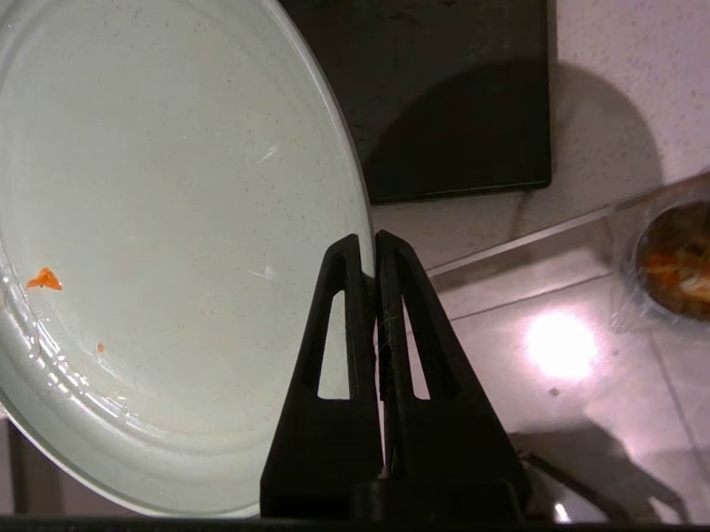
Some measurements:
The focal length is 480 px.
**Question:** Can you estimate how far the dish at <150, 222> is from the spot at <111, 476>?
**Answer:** 10.3 centimetres

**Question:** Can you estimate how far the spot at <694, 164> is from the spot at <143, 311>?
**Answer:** 33.4 centimetres

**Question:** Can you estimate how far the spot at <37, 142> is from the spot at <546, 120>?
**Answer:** 31.7 centimetres

